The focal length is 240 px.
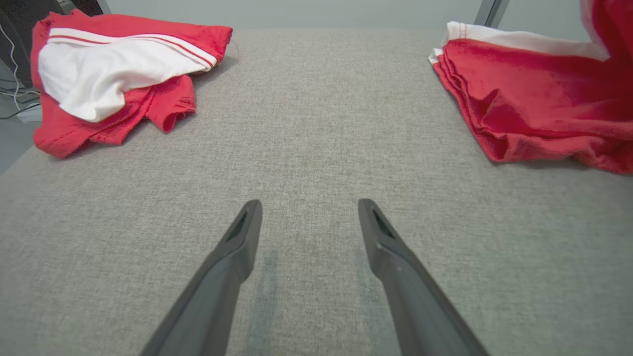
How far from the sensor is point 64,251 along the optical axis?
13.5 centimetres

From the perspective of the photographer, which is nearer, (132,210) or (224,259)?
(224,259)

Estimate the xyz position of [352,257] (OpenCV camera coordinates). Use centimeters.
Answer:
(1.9, 3.6, 12.6)

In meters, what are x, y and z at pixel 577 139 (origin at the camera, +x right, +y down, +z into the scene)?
(0.161, -0.031, 0.141)

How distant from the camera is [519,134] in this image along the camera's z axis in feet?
0.468

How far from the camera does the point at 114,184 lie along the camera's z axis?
0.527 ft

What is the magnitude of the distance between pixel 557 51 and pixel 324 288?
27.6 centimetres

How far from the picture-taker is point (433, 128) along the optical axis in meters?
0.176

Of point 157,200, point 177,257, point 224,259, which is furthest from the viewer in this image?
point 157,200

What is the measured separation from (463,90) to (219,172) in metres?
0.195

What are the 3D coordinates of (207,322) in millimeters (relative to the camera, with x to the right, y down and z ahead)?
(-28, 34, 60)

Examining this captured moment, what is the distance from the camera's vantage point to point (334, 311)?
0.114m

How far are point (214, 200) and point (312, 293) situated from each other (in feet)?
0.266

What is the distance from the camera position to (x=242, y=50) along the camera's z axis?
287 millimetres

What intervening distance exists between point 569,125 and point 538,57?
9.8cm

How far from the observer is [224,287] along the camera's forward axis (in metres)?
0.069

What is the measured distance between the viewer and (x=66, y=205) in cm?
15.3

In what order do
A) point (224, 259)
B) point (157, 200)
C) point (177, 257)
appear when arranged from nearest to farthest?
point (224, 259) < point (177, 257) < point (157, 200)

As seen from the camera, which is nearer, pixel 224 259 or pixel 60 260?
pixel 224 259

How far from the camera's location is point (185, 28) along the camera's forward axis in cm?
24.6

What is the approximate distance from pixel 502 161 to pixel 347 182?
101 millimetres

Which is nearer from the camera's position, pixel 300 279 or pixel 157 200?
pixel 300 279

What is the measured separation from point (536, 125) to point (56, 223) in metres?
0.316
